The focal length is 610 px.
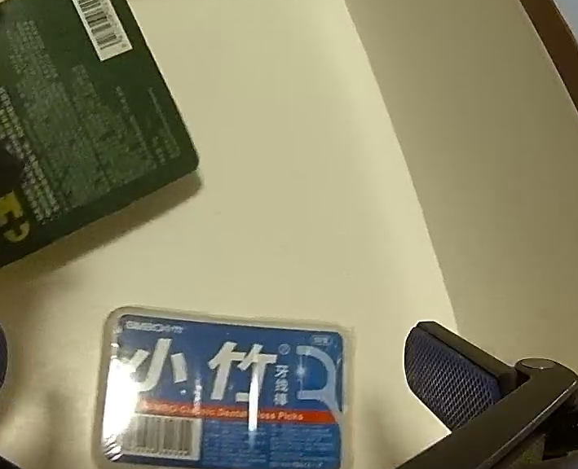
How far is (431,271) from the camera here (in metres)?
0.245

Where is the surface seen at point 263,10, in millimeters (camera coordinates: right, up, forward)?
(-11, 106, 276)

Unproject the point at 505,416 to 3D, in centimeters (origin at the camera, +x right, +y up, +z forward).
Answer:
(3.1, -2.6, 7.9)

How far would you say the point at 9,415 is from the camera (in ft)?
0.601

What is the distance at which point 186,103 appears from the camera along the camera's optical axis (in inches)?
9.69

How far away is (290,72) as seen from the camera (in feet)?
0.870

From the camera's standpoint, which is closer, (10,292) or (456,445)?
(456,445)

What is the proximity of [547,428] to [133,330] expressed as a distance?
0.129 metres

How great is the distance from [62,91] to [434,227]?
6.11 inches

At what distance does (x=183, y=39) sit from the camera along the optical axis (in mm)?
258

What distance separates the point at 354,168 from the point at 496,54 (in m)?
0.082

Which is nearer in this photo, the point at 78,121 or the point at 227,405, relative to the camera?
the point at 227,405

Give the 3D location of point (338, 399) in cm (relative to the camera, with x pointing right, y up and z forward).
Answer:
(1.6, -5.1, 18.3)

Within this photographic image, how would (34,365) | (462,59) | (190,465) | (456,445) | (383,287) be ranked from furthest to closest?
(383,287)
(462,59)
(34,365)
(190,465)
(456,445)

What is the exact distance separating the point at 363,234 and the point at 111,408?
123mm

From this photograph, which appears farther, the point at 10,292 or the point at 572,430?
the point at 10,292

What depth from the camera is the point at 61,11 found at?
0.198 metres

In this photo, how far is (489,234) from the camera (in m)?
0.216

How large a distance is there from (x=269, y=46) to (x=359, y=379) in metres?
0.151

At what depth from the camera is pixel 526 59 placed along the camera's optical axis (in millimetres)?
181

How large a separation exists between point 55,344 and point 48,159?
6.4cm

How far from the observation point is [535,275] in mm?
193

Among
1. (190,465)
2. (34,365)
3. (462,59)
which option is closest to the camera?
(190,465)
